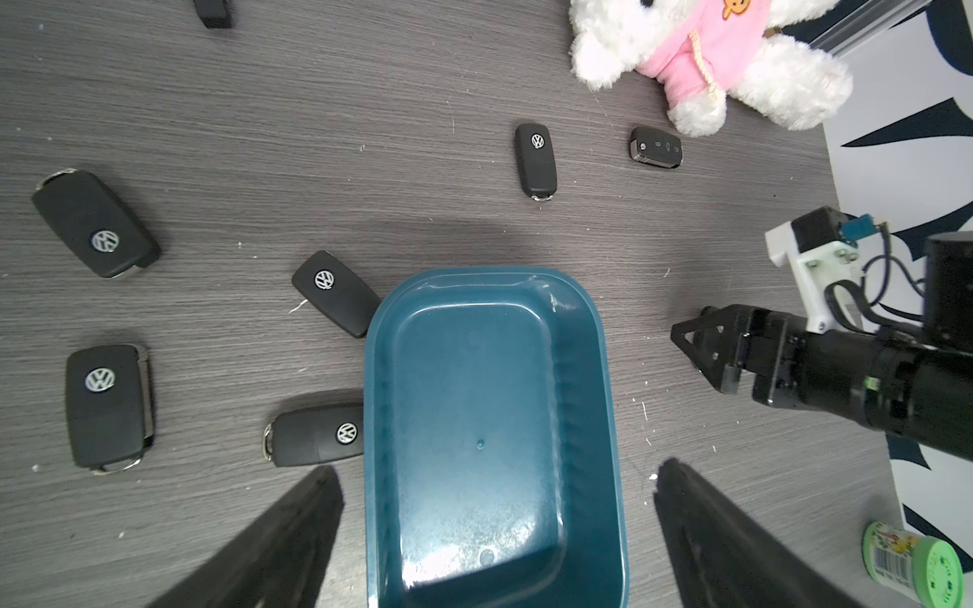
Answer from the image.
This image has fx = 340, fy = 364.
Find the left/right offset of the black car key at (332, 288) relative to the tips of the gripper.
A: left: 0.12 m
B: right: 0.12 m
Answer: A
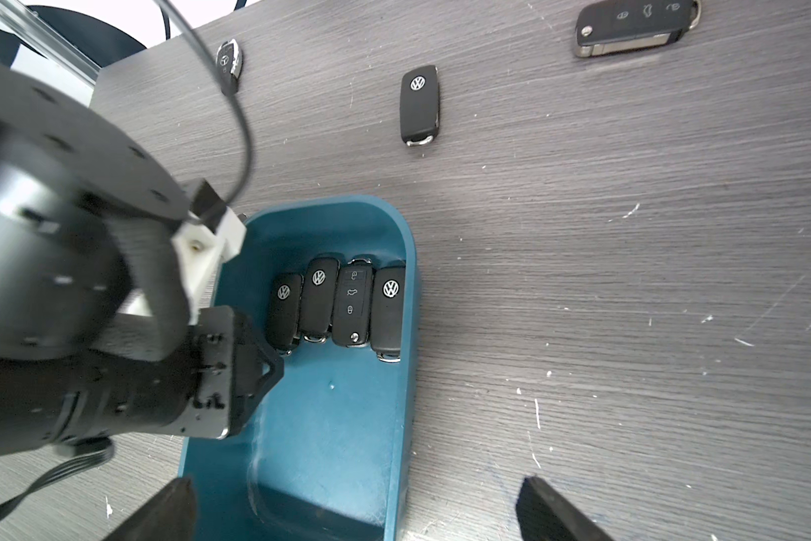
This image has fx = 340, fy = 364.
Find the left/right offset of the car key at (322, 269) relative to the tips of the gripper.
A: left: 0.04 m
B: right: 0.04 m
Answer: A
